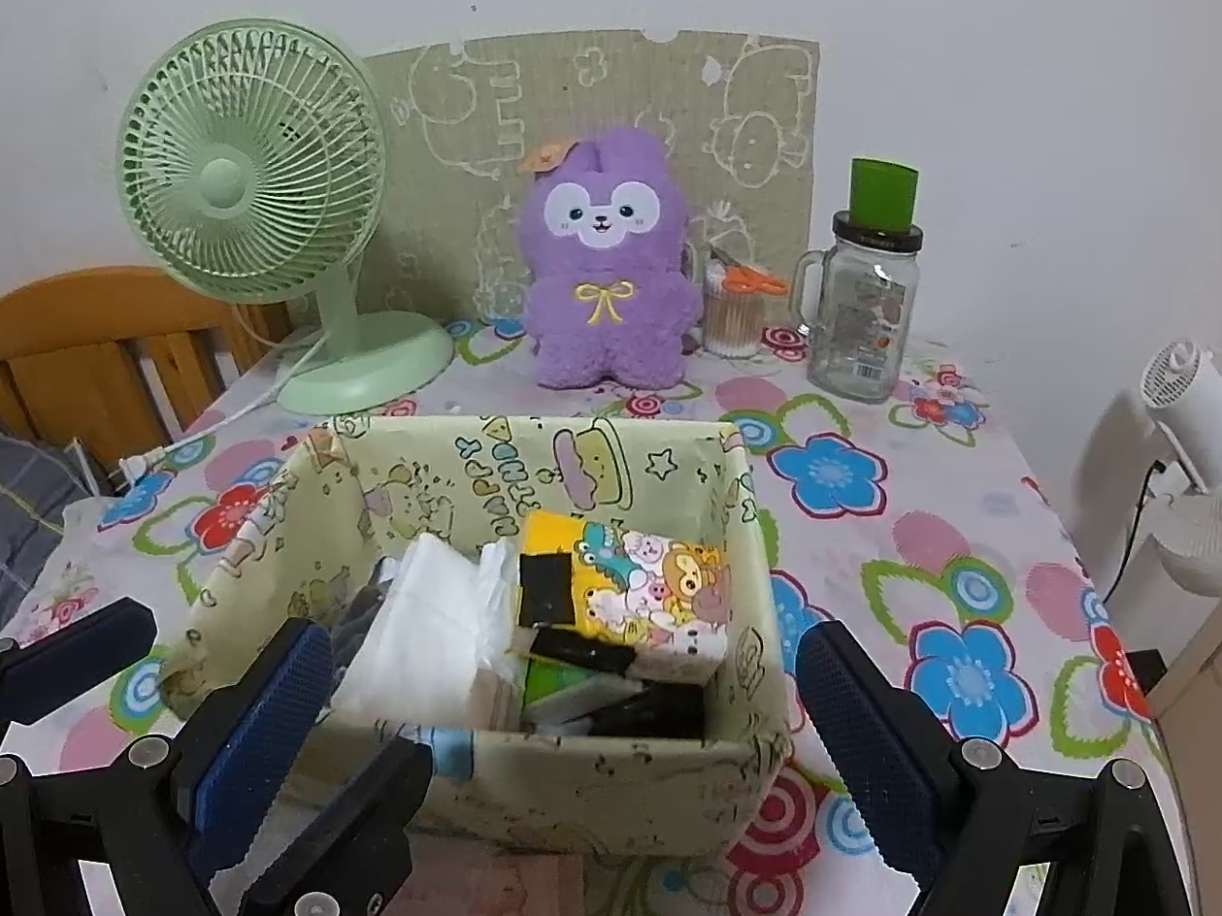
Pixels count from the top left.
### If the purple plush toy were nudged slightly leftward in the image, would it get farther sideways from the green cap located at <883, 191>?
yes

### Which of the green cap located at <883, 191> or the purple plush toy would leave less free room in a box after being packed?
the purple plush toy

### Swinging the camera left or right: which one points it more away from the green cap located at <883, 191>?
left

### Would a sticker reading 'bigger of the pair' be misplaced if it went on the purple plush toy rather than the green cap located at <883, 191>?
no

